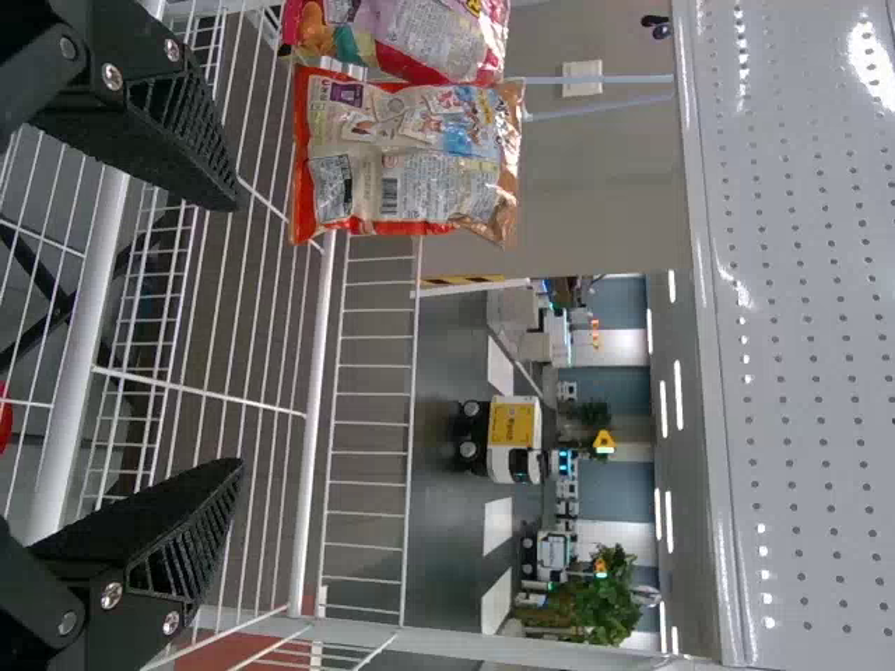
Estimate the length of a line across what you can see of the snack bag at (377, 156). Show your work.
Real span ~ 19.9 cm
Edges: (296, 155), (517, 159)
Span in the image = sqrt((517 - 296)**2 + (159 - 155)**2) = 221 px
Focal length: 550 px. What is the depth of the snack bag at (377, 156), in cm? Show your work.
Distance = focal length * real span / span in the image = 550 * 19.9 / 221 = 49.5 cm
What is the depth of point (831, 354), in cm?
42.7
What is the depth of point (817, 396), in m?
0.422
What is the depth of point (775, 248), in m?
0.457
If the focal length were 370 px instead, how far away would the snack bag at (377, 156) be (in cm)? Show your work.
Distance = focal length * real span / span in the image = 370 * 19.9 / 221 = 33.3 cm
